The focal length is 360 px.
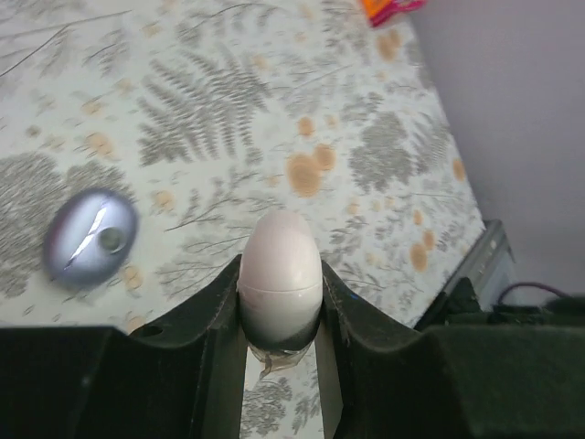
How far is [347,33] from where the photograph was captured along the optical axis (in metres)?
0.467

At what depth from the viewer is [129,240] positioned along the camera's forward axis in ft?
0.756

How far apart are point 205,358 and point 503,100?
2.224ft

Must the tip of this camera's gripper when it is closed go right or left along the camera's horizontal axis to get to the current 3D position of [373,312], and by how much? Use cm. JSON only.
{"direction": "right", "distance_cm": 2.4}

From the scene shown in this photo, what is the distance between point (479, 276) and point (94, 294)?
0.577m

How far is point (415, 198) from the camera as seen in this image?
506 mm

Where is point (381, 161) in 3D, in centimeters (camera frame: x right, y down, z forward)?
(12.5, -8.0, 46.7)

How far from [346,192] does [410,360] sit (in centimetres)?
37.9

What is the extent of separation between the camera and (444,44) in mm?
603

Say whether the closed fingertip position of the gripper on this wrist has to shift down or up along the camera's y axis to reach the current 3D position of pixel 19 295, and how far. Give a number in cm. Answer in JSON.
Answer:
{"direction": "down", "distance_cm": 2.5}

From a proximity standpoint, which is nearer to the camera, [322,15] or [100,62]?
[100,62]

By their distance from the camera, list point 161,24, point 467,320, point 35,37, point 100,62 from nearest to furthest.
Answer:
point 35,37 → point 100,62 → point 161,24 → point 467,320

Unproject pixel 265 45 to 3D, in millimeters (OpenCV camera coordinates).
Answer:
(-20, -183, 369)

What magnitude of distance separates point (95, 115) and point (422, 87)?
501mm

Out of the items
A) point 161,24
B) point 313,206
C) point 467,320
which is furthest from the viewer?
point 467,320

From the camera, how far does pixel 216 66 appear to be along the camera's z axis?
325 millimetres

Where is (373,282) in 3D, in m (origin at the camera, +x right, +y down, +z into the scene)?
(0.103, 0.069, 0.418)

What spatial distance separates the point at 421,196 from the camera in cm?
51.9

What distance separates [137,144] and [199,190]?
2.31 inches

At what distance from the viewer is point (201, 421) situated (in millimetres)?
67

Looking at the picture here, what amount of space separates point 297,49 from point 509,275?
579 millimetres

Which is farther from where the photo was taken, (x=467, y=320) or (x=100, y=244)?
(x=467, y=320)

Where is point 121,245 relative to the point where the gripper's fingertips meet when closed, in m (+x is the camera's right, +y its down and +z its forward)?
(-0.102, -0.004, 0.075)

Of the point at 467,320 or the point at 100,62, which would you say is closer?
the point at 100,62

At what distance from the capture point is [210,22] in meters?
0.329

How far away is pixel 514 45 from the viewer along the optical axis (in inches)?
21.38

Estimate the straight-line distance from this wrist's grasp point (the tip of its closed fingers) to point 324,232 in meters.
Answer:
0.233
